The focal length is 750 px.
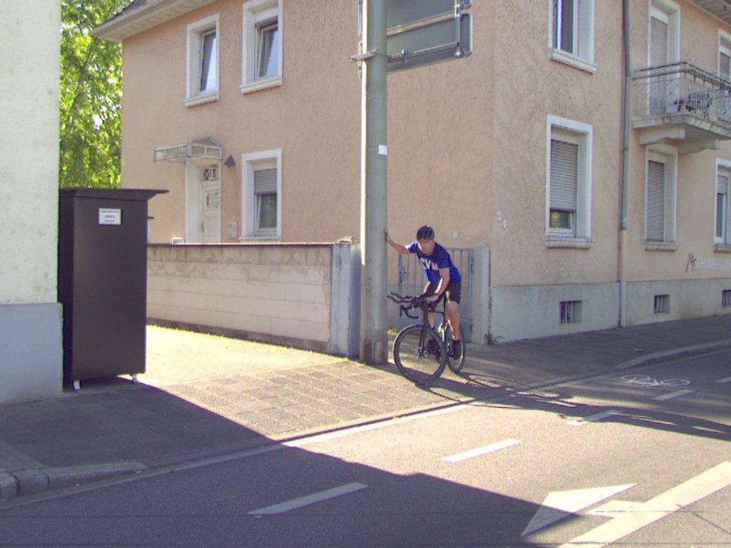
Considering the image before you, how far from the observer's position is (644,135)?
1671 centimetres

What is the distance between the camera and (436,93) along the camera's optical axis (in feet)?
43.4

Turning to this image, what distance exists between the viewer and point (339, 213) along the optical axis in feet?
48.6

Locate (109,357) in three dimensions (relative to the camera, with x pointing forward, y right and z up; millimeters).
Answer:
(7293, -2580, -822)

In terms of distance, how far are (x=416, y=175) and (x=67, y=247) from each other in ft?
24.9

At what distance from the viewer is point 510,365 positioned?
10520 millimetres

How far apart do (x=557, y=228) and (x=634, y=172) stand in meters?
2.87

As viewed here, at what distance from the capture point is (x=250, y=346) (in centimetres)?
1046

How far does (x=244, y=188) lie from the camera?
54.6 feet

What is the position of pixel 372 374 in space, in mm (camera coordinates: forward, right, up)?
(8929, 47, -1132)

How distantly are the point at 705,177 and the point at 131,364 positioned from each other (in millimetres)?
16084

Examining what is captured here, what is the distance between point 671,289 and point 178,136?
12.0 metres

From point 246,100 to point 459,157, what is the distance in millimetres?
5809

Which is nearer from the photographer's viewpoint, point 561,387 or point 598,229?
point 561,387

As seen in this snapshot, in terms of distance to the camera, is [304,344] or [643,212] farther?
[643,212]

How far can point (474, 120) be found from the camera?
12799mm

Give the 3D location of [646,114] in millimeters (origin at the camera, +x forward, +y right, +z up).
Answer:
(16371, 5646, 3149)

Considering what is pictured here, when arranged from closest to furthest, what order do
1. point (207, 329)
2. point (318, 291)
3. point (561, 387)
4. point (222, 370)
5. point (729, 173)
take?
point (222, 370) → point (561, 387) → point (318, 291) → point (207, 329) → point (729, 173)

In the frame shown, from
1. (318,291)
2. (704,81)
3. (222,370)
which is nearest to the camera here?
(222,370)

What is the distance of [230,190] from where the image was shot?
1700 cm

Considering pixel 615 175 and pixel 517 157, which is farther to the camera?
pixel 615 175

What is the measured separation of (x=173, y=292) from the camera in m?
12.7

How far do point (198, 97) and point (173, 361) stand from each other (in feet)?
33.3
